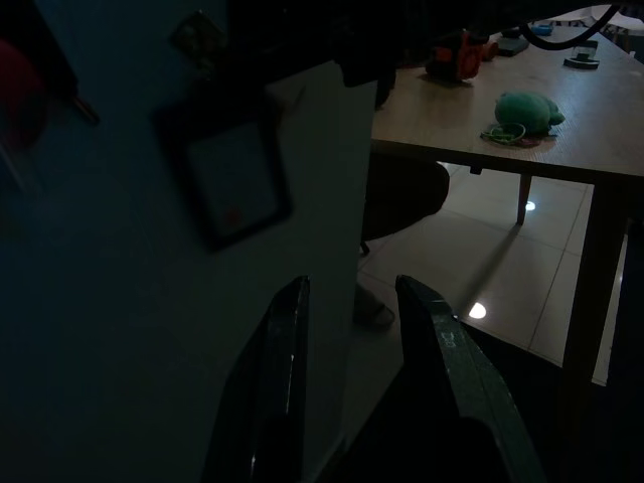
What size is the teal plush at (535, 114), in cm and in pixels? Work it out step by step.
True size ~ 8.8 cm
Edges: (497, 100), (558, 123)
Size in pixels = sqrt((558 - 497)**2 + (123 - 100)**2) = 65 px
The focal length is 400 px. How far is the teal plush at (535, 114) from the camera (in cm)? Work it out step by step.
Depth = focal length * true size / size in pixels = 400 * 8.8 / 65 = 54.2 cm
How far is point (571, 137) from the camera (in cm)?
54.0
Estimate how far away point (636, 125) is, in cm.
56.8
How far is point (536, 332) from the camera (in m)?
1.142
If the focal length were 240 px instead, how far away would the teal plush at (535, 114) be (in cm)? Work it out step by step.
Depth = focal length * true size / size in pixels = 240 * 8.8 / 65 = 32.5 cm
